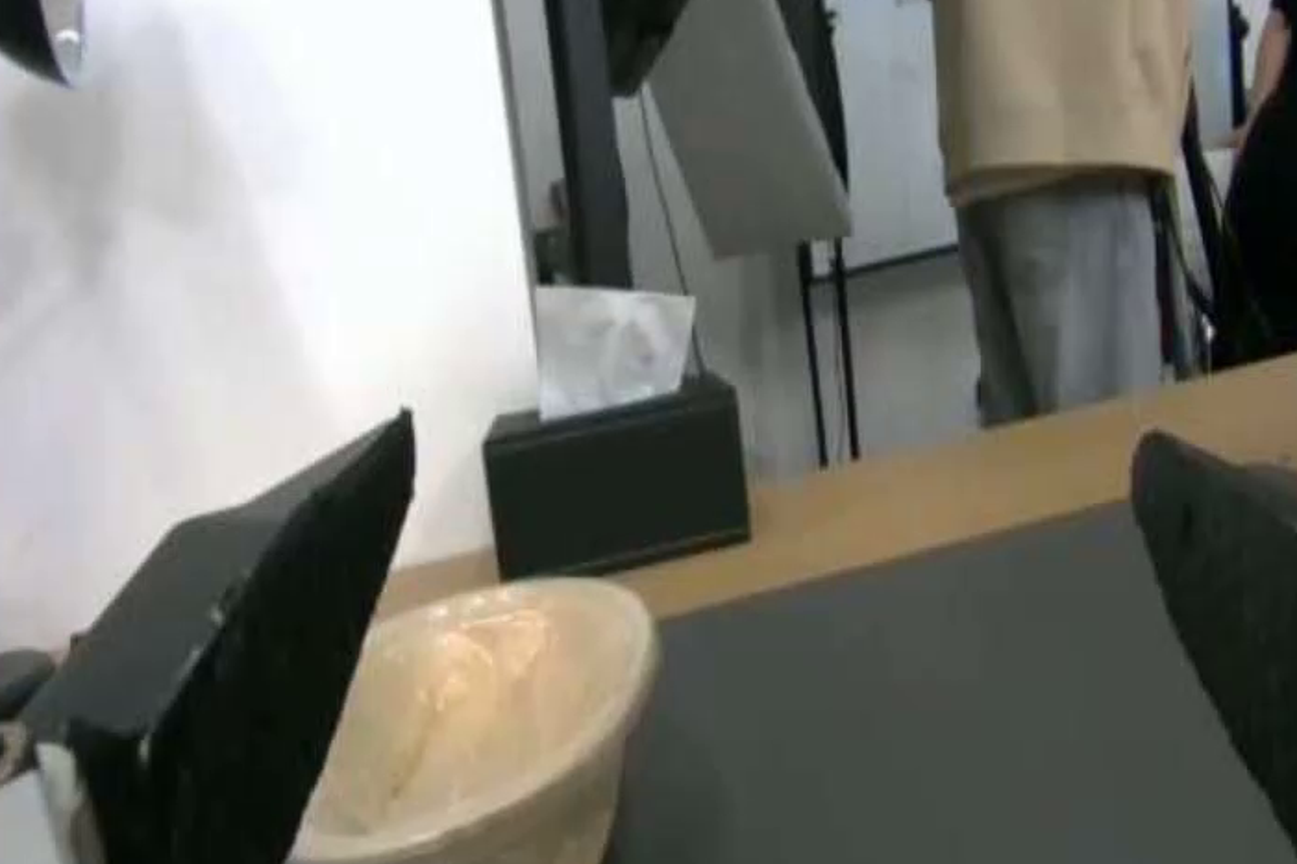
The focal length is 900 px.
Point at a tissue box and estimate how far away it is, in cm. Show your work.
Location: (600, 493)
Edge pixels: (491, 507), (743, 456)
Size in pixels = sqrt((743 - 491)^2 + (507 - 456)^2) = 257 px
True size ≈ 19.7 cm
Distance = focal length * true size / size in pixels = 900 * 19.7 / 257 = 69.0 cm
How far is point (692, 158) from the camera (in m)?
2.09
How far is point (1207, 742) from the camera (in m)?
0.39
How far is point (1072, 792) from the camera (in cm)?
37.5
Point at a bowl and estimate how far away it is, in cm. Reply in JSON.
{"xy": [457, 822], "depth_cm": 26.8}
